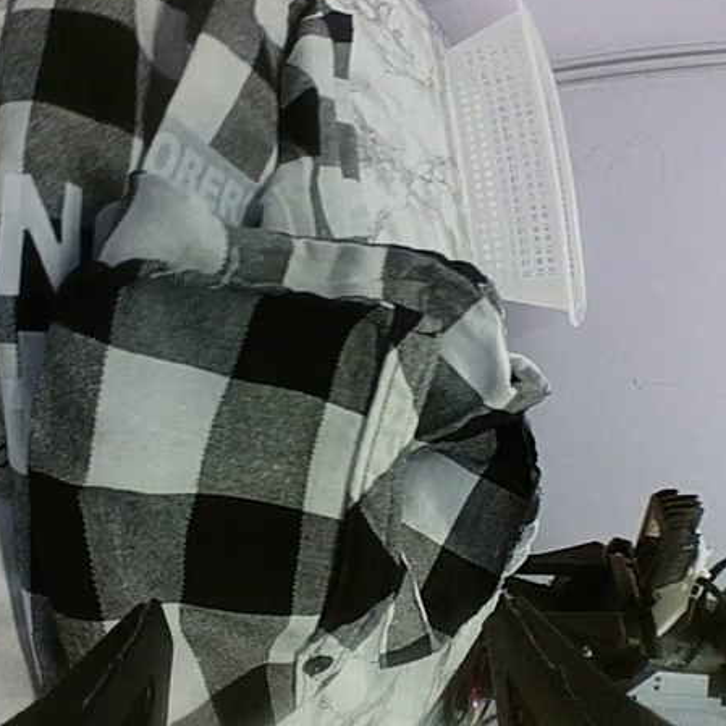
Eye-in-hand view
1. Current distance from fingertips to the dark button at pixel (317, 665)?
roughly 134 mm
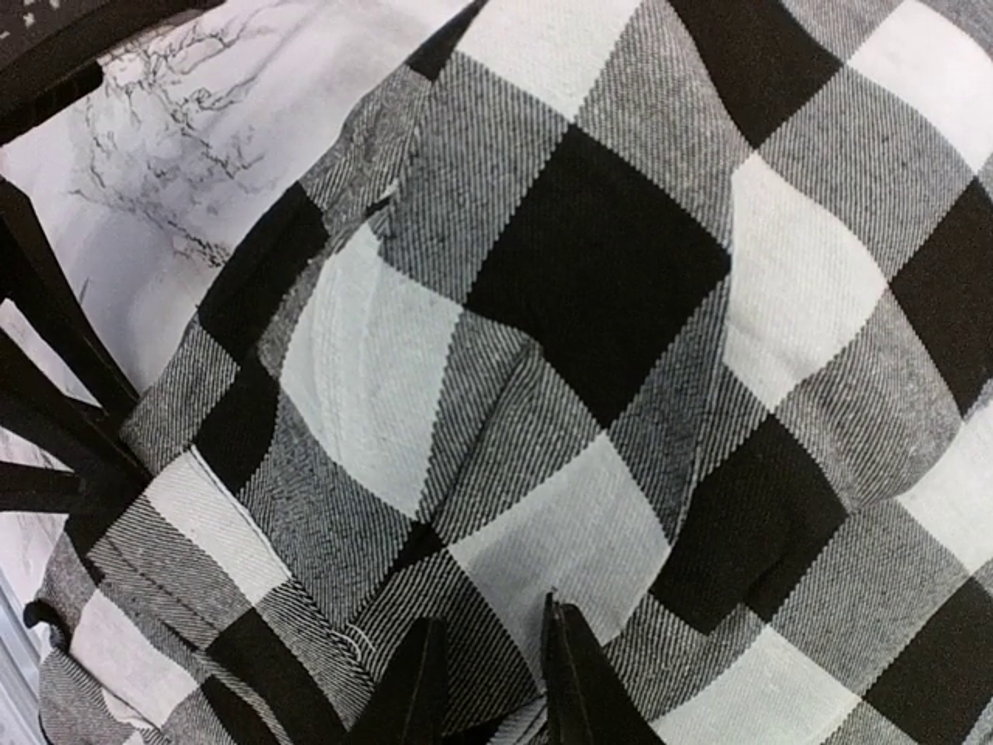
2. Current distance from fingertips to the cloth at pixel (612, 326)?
roughly 63 mm
